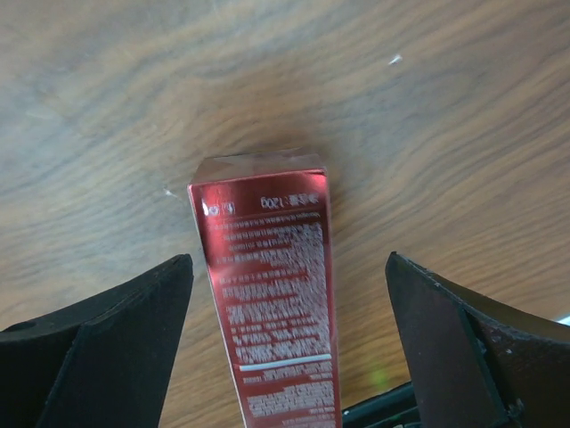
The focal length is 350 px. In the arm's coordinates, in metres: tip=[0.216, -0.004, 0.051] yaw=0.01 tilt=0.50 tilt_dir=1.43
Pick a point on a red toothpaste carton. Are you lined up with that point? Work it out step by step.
Red toothpaste carton: pixel (262, 207)
Spot straight below the gripper: (287, 255)
Offset right in the picture ≈ -0.010 m
Offset up in the picture ≈ 0.024 m
Picture right, in the arm's axes = (cos(yaw), sin(yaw)) = (cos(0.01), sin(0.01)) = (1.000, 0.010)
Picture up, in the arm's axes = (-sin(yaw), cos(yaw)) = (-0.010, 1.000)
Move = offset right · picture right + offset up · picture up = -0.010 · (1.000, 0.010) + 0.024 · (-0.010, 1.000) = (-0.010, 0.024) m
New position = tip + move = (0.216, -0.004) + (-0.010, 0.024) = (0.206, 0.020) m
Length of the move = √((-0.010)² + 0.024²) = 0.026 m
Lined up (within 0.02 m)? 0.026 ≥ 0.02, so no
